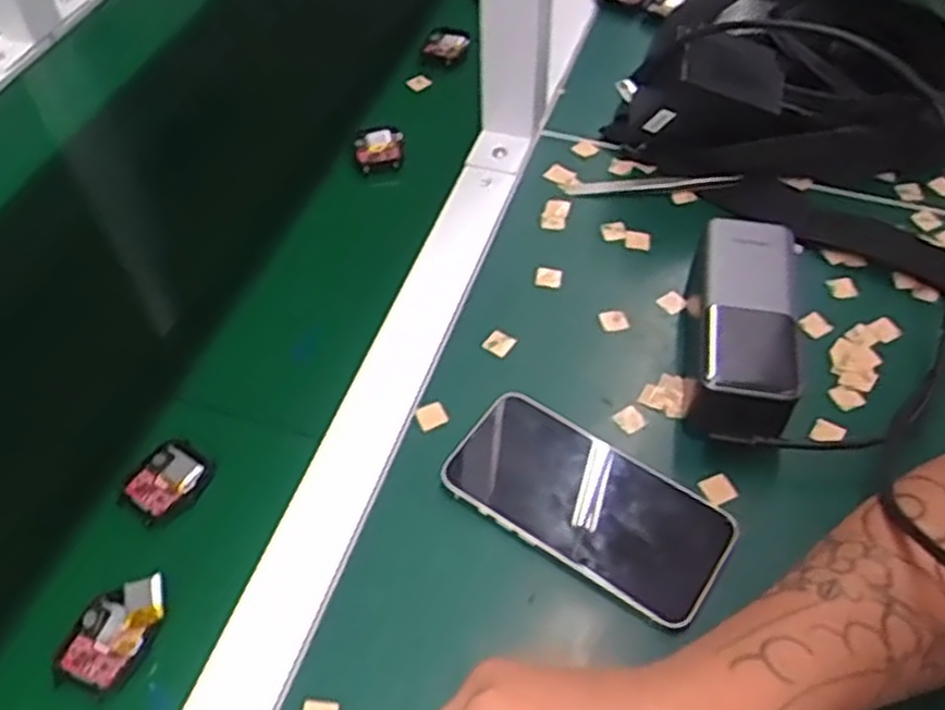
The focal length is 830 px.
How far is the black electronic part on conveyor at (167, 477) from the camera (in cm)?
44.9
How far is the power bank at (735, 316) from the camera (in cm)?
47.7
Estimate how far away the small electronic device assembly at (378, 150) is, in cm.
61.9
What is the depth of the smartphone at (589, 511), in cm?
43.4
